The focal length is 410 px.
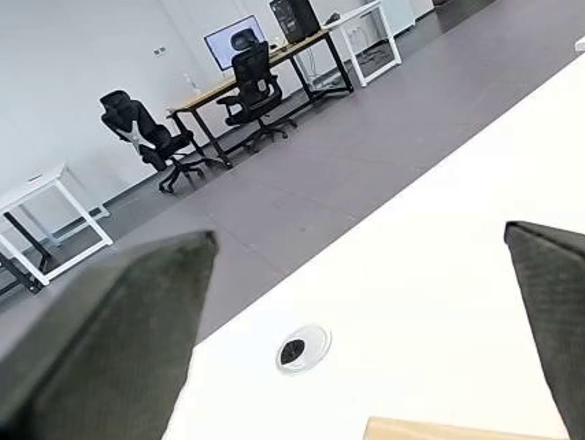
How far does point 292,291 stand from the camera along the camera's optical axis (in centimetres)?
46.7

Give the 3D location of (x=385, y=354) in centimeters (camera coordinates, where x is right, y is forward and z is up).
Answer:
(7.8, 34.1, -11.3)

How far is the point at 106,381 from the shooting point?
2.50 inches

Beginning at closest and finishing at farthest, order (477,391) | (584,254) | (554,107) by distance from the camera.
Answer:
1. (584,254)
2. (477,391)
3. (554,107)

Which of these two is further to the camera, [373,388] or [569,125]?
[569,125]

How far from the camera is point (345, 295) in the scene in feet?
1.38

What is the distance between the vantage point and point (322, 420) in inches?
12.44

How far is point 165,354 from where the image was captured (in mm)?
79

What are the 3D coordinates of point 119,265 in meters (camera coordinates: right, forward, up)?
(-0.028, 0.072, -0.008)

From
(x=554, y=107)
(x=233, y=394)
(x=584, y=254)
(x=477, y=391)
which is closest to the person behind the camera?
(x=584, y=254)

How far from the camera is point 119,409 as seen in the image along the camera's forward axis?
6.6 cm

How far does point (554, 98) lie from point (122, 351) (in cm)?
65.6

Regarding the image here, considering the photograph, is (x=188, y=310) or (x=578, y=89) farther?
(x=578, y=89)

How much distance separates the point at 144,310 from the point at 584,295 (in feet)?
0.24

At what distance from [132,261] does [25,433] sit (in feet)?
0.09

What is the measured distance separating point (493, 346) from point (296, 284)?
0.751 feet

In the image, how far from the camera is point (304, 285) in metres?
0.47

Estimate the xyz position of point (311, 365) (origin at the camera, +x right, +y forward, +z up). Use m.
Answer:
(0.018, 0.366, -0.129)

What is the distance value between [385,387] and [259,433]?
10.8cm

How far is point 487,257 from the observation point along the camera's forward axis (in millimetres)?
377

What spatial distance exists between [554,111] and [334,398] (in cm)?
46.8

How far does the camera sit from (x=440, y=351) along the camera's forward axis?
1.043ft

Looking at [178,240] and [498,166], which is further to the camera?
[498,166]
